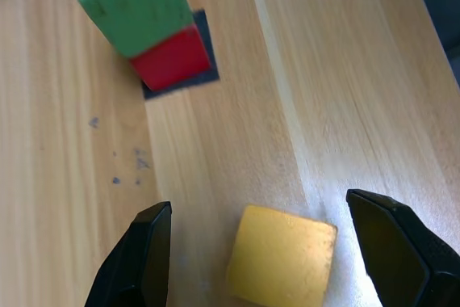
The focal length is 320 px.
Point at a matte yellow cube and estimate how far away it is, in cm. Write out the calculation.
Position in the image: (281, 259)
Edge pixels: (232, 249), (329, 274)
Size in the image = √((329 - 232)² + (274 - 249)²) = 100 px
Physical size ≈ 4.0 cm
Distance from the camera = focal length · physical size / size in the image = 320 · 4.0 / 100 = 12.8 cm
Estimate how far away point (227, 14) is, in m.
0.206
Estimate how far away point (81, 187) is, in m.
0.202
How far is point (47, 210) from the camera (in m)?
0.203
